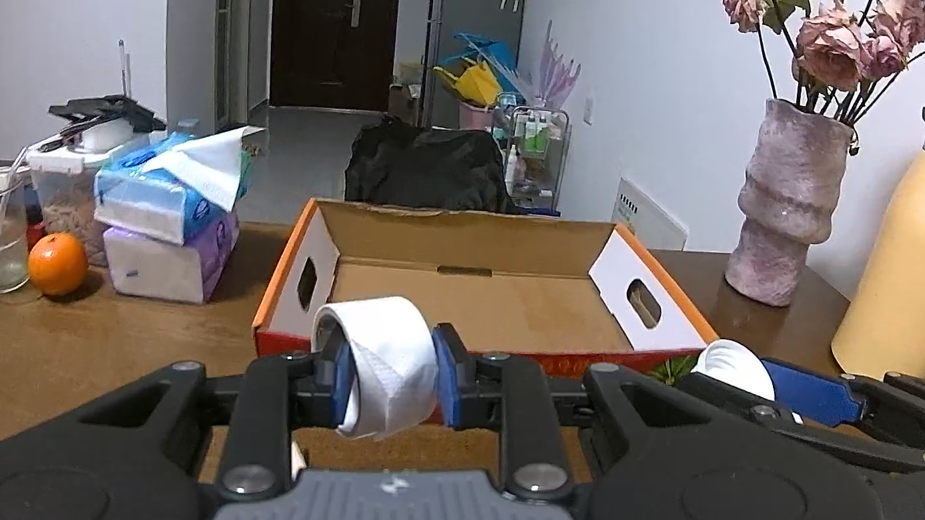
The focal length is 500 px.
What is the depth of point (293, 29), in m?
4.405
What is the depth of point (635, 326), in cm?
41.3
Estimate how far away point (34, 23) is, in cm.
220.5
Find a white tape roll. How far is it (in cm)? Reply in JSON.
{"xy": [393, 390], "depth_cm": 12.3}
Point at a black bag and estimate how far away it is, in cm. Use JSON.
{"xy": [400, 165], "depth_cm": 154.8}
